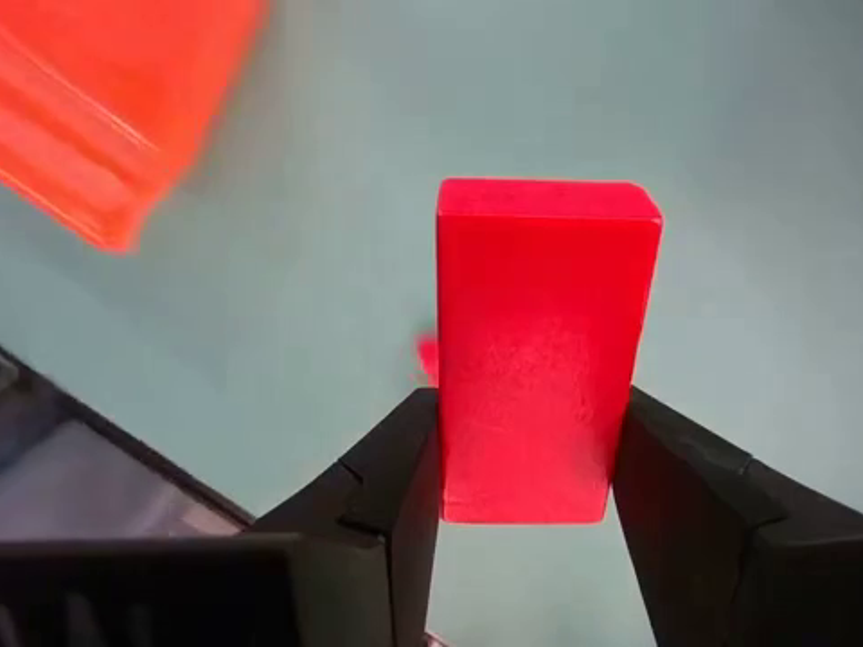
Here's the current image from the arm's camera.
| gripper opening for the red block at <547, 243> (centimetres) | 3 |
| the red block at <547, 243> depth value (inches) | 3 |
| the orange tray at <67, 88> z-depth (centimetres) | 24 |
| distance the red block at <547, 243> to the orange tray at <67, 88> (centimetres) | 26 |
